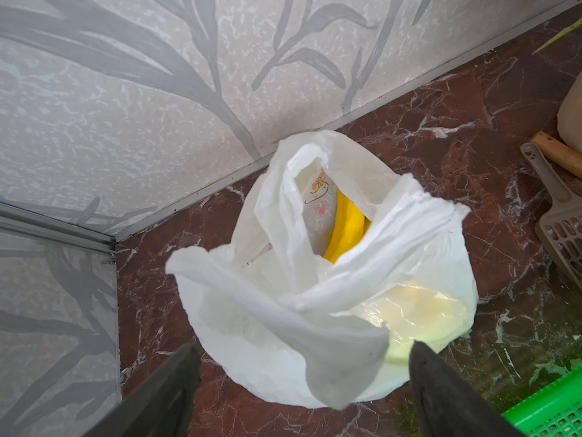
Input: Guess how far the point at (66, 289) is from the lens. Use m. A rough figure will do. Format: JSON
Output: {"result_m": 0.48}
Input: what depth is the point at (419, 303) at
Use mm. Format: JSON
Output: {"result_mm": 253}
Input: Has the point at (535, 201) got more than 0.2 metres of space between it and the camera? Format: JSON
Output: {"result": true}
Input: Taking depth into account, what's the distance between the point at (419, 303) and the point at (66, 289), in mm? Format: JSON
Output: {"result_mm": 607}
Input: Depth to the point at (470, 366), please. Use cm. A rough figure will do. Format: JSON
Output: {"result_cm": 30}
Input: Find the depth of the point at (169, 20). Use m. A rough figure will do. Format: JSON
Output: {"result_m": 0.29}
